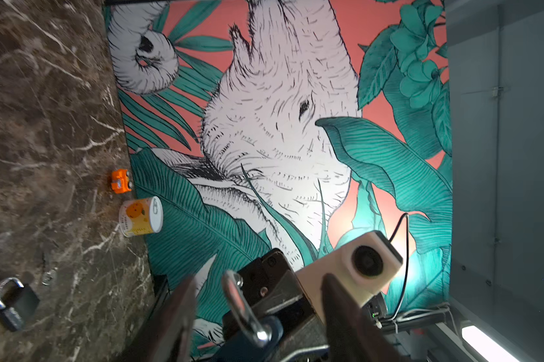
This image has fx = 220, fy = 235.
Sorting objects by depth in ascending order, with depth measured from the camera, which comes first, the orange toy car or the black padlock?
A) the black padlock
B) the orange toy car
A
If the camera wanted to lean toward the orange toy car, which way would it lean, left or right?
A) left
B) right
A
